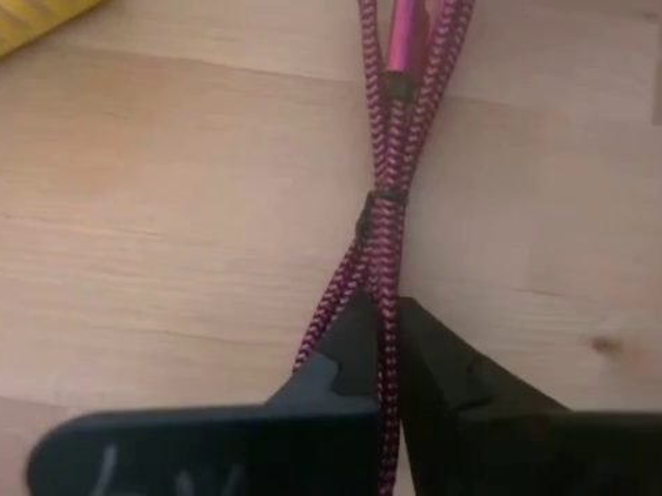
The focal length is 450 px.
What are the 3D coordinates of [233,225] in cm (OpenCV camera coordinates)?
(-2.4, -0.6, 11.3)

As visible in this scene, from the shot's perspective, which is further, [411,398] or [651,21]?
[651,21]

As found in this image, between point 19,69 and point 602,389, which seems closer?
point 602,389

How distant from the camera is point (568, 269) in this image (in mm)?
104

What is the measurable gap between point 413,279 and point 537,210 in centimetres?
3.4

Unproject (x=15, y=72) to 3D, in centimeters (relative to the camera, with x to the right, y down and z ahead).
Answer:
(-8.2, -4.6, 12.1)

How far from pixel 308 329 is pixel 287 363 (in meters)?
0.011

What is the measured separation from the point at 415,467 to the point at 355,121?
78mm

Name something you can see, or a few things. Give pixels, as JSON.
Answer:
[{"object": "small tie", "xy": [385, 196]}]

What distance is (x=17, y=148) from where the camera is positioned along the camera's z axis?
120 millimetres

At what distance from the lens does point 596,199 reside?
10.4 cm

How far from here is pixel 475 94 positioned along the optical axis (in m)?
0.109

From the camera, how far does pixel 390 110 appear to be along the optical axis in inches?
4.07

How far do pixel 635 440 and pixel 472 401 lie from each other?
2.6 centimetres

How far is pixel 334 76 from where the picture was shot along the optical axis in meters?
0.113

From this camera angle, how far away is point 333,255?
0.109m

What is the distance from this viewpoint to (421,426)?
76 mm
